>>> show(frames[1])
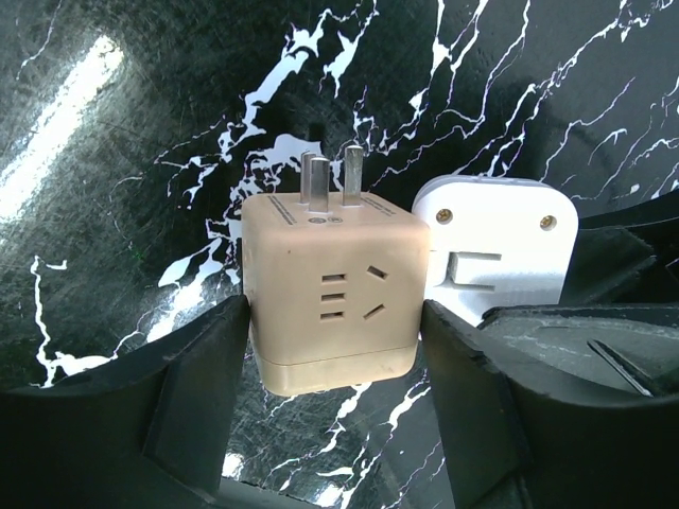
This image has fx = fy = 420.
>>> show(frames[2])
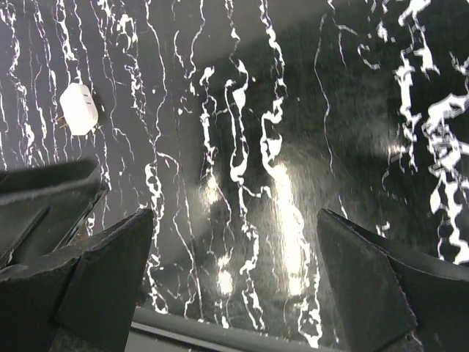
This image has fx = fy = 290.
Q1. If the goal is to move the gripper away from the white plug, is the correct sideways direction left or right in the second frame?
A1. right

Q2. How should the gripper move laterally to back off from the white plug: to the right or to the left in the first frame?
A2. left

